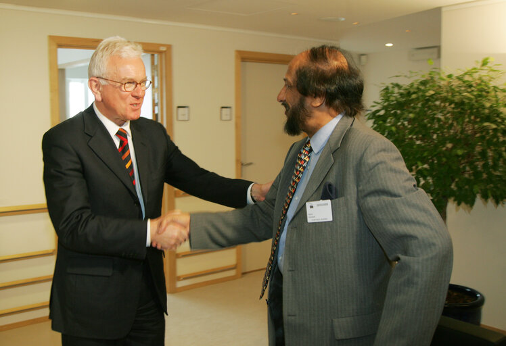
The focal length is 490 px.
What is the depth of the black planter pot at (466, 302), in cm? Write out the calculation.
Endpoints: (445, 300), (482, 308)
Real size ≈ 23.8 cm
Size in pixels = √((482 - 445)² + (308 - 300)²) = 38 px
Distance from the camera = focal length × real size / size in pixels = 490 × 23.8 / 38 = 306.9 cm
